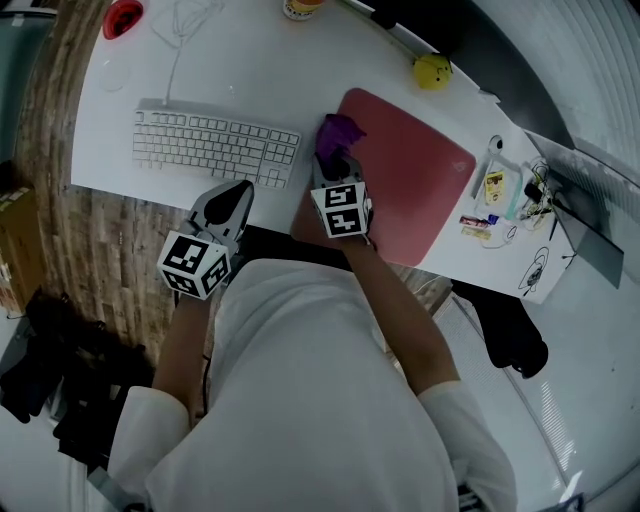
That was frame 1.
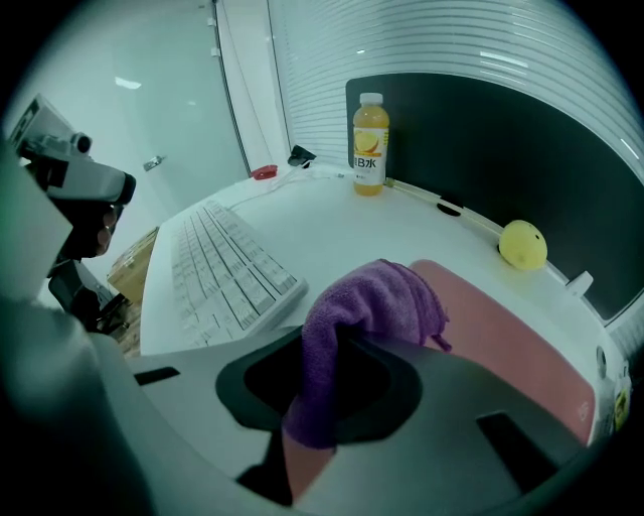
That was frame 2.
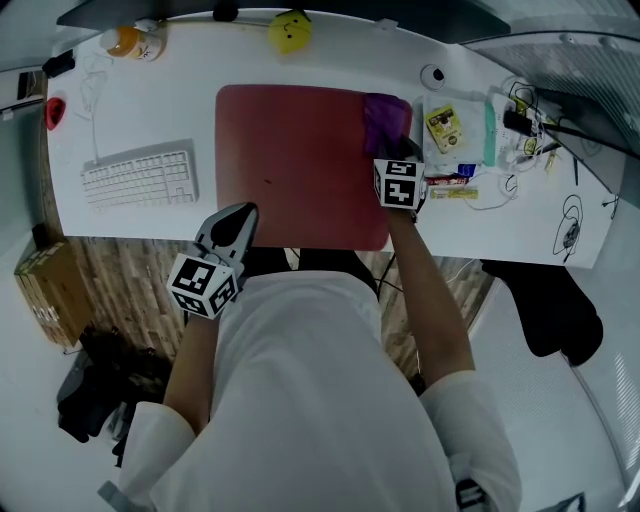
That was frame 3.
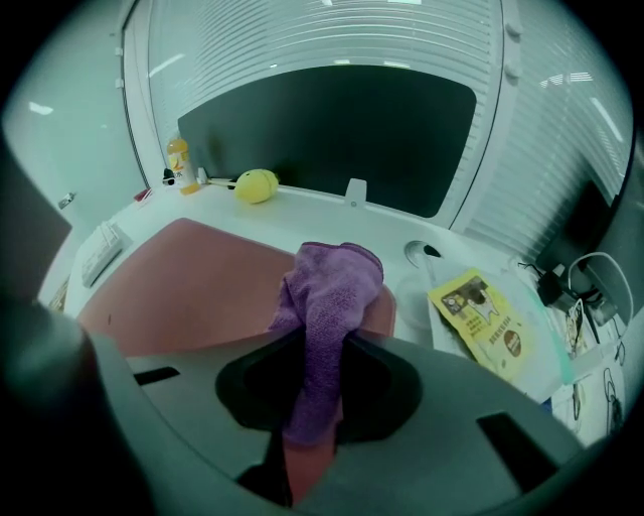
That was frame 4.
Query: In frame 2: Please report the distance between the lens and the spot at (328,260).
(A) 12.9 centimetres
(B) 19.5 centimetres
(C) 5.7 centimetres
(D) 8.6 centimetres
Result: (B) 19.5 centimetres
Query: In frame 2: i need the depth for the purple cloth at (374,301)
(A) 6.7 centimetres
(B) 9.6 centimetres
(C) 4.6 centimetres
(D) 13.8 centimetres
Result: (B) 9.6 centimetres
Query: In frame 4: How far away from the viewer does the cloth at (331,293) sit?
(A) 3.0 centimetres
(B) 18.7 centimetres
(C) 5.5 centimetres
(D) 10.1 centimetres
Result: (D) 10.1 centimetres
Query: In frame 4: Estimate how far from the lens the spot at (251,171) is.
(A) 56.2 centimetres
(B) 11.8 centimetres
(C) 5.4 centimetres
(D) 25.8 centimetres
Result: (D) 25.8 centimetres
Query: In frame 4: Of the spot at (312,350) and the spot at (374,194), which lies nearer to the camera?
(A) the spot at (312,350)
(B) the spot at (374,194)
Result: (A) the spot at (312,350)
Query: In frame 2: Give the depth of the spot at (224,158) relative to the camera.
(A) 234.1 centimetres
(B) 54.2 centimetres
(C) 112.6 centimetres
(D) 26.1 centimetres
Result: (C) 112.6 centimetres
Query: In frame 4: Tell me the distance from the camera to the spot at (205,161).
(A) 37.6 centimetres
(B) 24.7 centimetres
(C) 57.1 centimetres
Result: (A) 37.6 centimetres
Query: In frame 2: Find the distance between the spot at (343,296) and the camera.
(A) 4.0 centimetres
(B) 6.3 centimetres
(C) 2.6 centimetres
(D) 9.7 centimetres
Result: (D) 9.7 centimetres
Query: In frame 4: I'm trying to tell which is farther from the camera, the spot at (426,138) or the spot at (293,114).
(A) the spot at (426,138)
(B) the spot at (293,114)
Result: (B) the spot at (293,114)
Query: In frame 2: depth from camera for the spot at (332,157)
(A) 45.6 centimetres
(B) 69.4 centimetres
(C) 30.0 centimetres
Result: (A) 45.6 centimetres
